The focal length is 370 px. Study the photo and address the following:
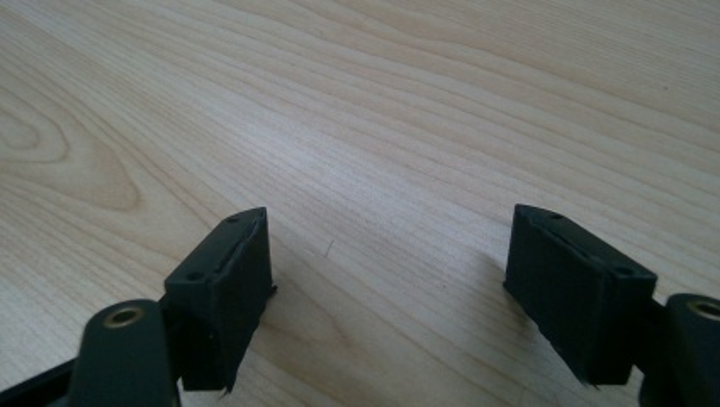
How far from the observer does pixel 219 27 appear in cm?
16.7

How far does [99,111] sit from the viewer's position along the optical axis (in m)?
0.141

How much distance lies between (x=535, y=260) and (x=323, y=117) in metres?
0.091

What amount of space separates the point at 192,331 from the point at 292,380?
0.043 meters

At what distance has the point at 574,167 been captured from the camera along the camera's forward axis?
5.06 inches

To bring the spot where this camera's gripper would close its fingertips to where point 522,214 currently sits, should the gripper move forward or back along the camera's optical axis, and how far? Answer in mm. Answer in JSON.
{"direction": "back", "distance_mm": 27}

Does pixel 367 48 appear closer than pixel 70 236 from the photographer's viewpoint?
No

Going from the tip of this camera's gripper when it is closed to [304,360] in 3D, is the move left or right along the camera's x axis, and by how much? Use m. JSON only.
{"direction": "left", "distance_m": 0.023}

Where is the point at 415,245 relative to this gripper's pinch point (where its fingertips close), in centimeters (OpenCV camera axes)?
(0.8, 0.6, 0.2)

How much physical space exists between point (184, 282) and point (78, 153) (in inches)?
4.17

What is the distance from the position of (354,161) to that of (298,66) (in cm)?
5.4

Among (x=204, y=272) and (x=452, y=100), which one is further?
(x=452, y=100)

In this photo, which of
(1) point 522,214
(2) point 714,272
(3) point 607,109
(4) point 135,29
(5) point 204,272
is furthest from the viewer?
(4) point 135,29

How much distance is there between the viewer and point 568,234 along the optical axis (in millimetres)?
74

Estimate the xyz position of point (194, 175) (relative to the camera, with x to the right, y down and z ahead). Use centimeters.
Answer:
(-5.7, -1.0, 12.7)

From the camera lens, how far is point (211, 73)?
0.497 ft

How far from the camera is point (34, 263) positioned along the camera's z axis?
0.112 m

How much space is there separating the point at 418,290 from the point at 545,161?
6.7 cm

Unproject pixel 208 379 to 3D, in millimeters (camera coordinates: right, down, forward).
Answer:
(-27, 31, 65)

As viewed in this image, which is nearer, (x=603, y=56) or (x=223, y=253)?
(x=223, y=253)

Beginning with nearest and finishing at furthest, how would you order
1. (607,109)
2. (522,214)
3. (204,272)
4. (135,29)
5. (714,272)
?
(204,272)
(522,214)
(714,272)
(607,109)
(135,29)

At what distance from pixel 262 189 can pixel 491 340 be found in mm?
84

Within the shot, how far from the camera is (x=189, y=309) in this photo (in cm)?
6.2

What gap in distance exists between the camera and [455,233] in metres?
0.116

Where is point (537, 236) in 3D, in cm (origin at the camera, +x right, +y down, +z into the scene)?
(3.8, 0.7, 7.9)

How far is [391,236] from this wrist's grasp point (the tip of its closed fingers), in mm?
6

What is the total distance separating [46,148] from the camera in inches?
5.23
